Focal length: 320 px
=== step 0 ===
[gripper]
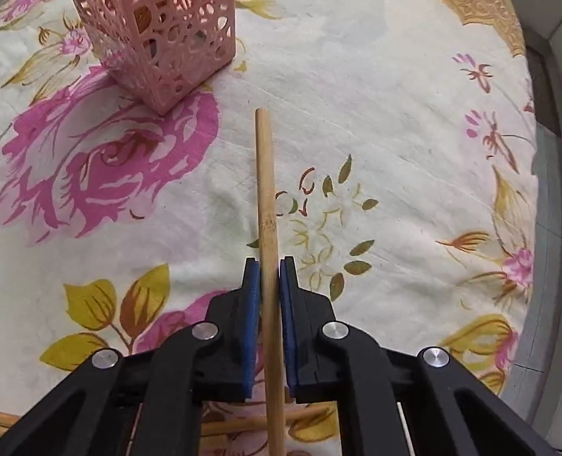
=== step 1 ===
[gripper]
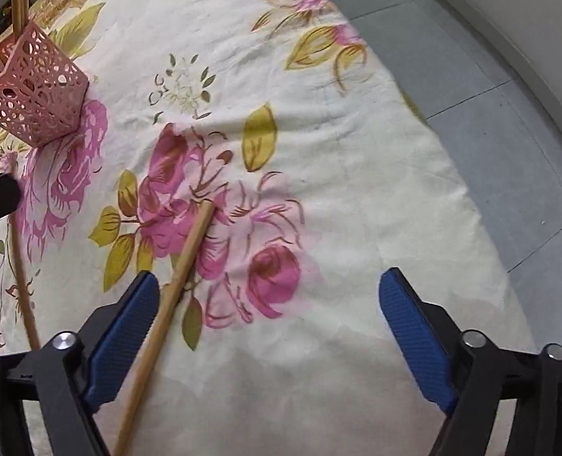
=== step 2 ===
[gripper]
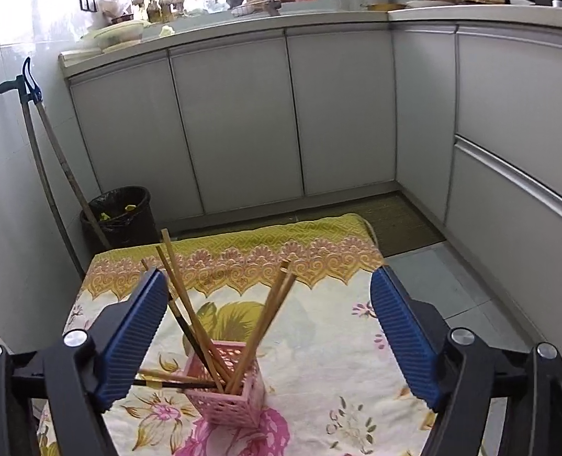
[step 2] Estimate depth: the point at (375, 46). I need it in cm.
99.7

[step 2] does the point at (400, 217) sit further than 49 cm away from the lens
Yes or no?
Yes

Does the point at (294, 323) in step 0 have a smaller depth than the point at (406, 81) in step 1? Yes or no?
Yes

